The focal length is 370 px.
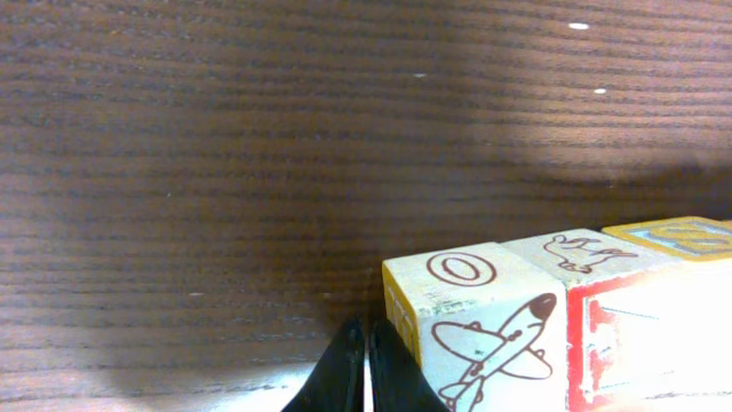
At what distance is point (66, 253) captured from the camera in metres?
0.080

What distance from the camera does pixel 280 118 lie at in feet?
0.277

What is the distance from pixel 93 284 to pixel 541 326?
0.321ft

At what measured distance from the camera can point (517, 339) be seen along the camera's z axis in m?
0.076

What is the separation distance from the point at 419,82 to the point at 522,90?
0.090 ft

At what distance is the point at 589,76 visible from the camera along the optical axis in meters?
0.097

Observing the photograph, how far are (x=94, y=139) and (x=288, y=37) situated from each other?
47mm

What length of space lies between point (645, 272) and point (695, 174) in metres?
0.055

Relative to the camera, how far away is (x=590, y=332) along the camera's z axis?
0.078m

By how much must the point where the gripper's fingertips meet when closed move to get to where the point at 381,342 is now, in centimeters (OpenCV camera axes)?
(0.4, -0.5, -1.7)

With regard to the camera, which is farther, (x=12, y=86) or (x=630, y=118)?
(x=630, y=118)

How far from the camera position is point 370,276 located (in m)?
0.095

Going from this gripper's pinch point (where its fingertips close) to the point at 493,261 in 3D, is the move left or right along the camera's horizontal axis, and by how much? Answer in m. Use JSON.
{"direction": "right", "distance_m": 0.031}

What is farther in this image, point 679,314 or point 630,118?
point 630,118

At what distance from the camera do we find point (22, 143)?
0.247 ft

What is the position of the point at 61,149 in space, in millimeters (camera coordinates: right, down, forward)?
(-64, -12, 77)

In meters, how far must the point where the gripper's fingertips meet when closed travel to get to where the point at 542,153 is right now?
0.067

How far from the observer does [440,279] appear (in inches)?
3.26

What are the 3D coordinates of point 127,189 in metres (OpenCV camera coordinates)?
(-0.053, -0.004, 0.081)

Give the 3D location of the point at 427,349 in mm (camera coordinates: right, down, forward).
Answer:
(11, 28, 72)

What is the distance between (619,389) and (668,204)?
5.9 centimetres

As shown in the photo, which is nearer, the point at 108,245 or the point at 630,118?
the point at 108,245

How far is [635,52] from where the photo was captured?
0.324 feet

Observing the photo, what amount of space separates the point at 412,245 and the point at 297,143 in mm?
38
